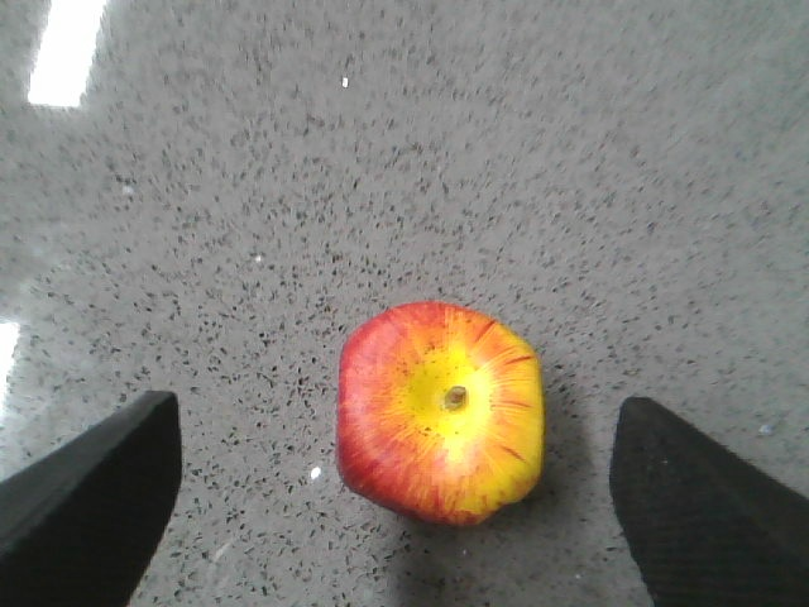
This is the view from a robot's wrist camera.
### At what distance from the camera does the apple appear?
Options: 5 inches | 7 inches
7 inches

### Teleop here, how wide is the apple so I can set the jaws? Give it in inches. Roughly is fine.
2 inches

